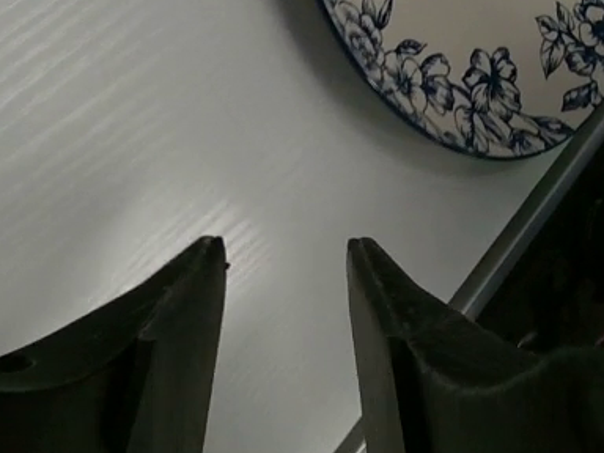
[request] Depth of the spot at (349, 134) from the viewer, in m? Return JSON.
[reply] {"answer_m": 0.246}
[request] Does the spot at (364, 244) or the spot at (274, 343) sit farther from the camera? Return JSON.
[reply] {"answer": "spot at (274, 343)"}
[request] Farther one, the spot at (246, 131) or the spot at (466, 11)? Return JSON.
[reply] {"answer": "spot at (466, 11)"}
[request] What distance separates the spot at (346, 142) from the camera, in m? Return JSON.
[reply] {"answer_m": 0.246}
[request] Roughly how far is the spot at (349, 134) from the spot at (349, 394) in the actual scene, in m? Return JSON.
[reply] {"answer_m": 0.106}
